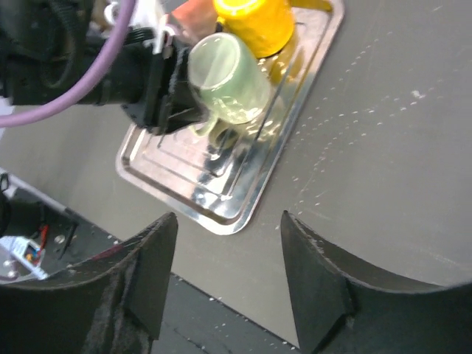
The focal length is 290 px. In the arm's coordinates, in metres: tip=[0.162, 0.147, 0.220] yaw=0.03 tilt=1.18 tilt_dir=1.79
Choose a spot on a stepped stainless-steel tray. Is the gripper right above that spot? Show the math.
Stepped stainless-steel tray: at (212, 177)
Going straight down, the gripper lands at: (305, 240)
Error right in the image ≈ -0.123 m
Error up in the image ≈ 0.090 m
Image right, in the arm's axes = (cos(yaw), sin(yaw)) = (cos(0.03), sin(0.03)) = (1.000, 0.030)
Image up, in the arm's axes = (-sin(yaw), cos(yaw)) = (-0.030, 1.000)
Move = error right * image right + error up * image up = -0.123 * (1.000, 0.030) + 0.090 * (-0.030, 1.000) = (-0.126, 0.086) m
Target = tip + move = (0.162, 0.147) + (-0.126, 0.086) = (0.036, 0.233) m
Length of the move = sqrt((-0.126)^2 + 0.086^2) = 0.153 m
Lined up (within 0.02 m)? 0.153 >= 0.02, so no
